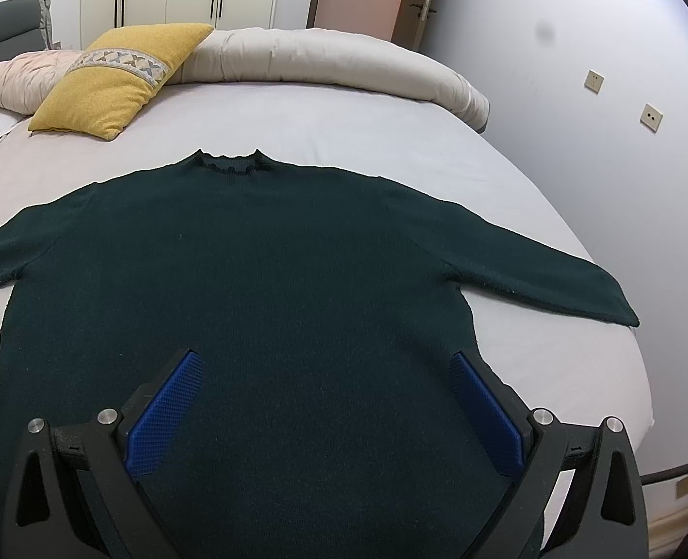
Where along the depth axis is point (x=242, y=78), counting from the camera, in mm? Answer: 705 mm
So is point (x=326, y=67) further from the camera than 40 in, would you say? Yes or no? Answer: No
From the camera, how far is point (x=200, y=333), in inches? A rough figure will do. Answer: 9 in
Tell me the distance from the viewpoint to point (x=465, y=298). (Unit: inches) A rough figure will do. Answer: 12 in
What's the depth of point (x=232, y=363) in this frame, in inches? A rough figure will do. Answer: 8 in
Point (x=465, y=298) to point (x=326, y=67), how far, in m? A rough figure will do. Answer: 0.78 m
